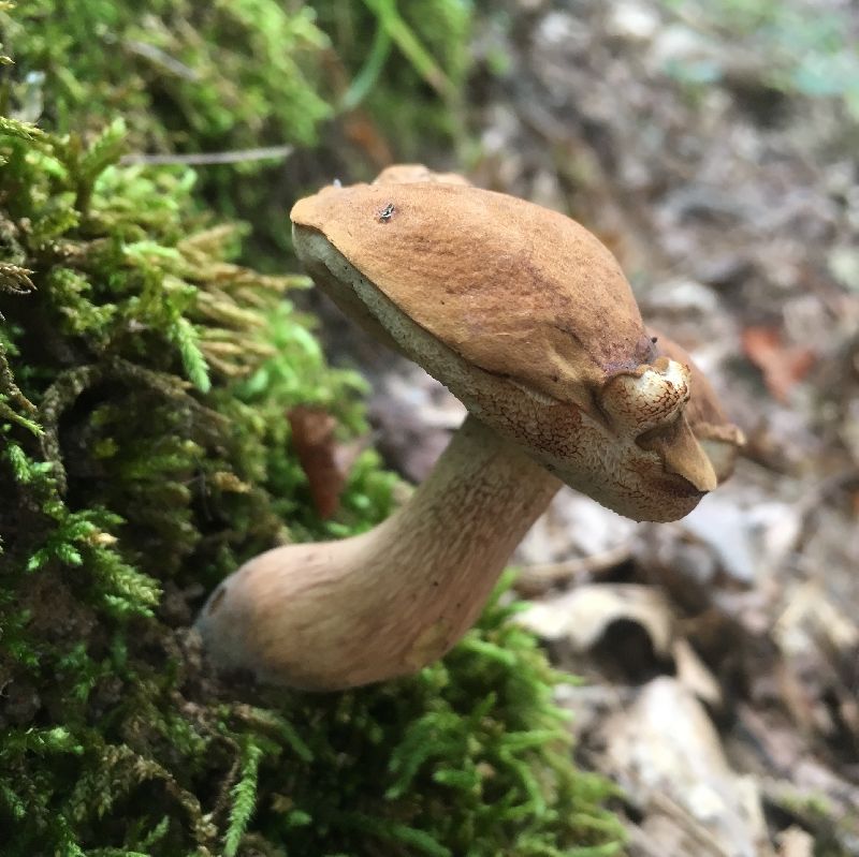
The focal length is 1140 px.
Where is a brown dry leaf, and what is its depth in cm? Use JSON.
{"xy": [320, 456], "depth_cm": 24.7}
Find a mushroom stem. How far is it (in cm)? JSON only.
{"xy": [384, 577], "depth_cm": 19.2}
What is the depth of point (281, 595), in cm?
20.1
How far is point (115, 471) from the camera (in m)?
0.200
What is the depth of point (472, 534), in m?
0.189
